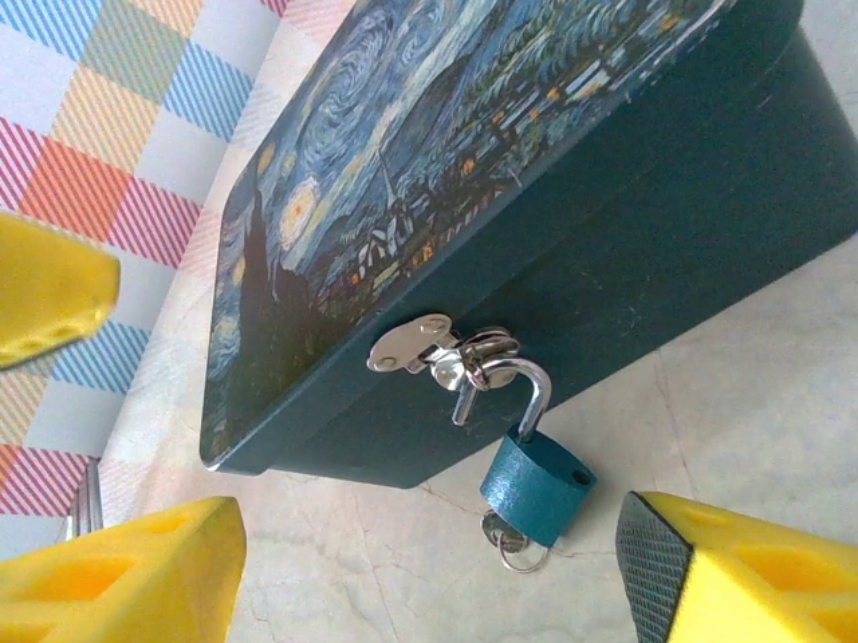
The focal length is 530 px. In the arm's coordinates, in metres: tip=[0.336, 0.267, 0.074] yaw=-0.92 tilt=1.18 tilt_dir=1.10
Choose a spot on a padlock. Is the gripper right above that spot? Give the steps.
Padlock: at (536, 486)
Going straight down, the gripper lands at: (617, 550)
Offset right in the picture ≈ -0.010 m
Offset up in the picture ≈ 0.014 m
Picture right, in the arm's axes = (cos(yaw), sin(yaw)) = (cos(-0.92), sin(-0.92)) = (0.606, -0.796)
Picture up, in the arm's axes = (-sin(yaw), cos(yaw)) = (0.796, 0.606)
Move = offset right × picture right + offset up × picture up = -0.010 × (0.606, -0.796) + 0.014 × (0.796, 0.606) = (0.005, 0.016) m
Goal = tip + move = (0.336, 0.267) + (0.005, 0.016) = (0.341, 0.283) m
Length of the move = √(0.005² + 0.016²) = 0.017 m
Lined up (within 0.02 m)? 0.017 < 0.02, so yes
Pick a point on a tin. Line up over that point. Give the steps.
Tin: at (670, 228)
Going straight down, the gripper lands at: (617, 550)
Offset right in the picture ≈ 0.045 m
Offset up in the picture ≈ 0.051 m
Picture right, in the arm's axes = (cos(yaw), sin(yaw)) = (cos(-0.92), sin(-0.92)) = (0.606, -0.796)
Picture up, in the arm's axes = (-sin(yaw), cos(yaw)) = (0.796, 0.606)
Move = offset right × picture right + offset up × picture up = 0.045 × (0.606, -0.796) + 0.051 × (0.796, 0.606) = (0.068, -0.005) m
Goal = tip + move = (0.336, 0.267) + (0.068, -0.005) = (0.404, 0.262) m
Length of the move = √(0.068² + (-0.005)²) = 0.068 m
Lined up before moving (within 0.02 m)? 0.068 ≥ 0.02, so no
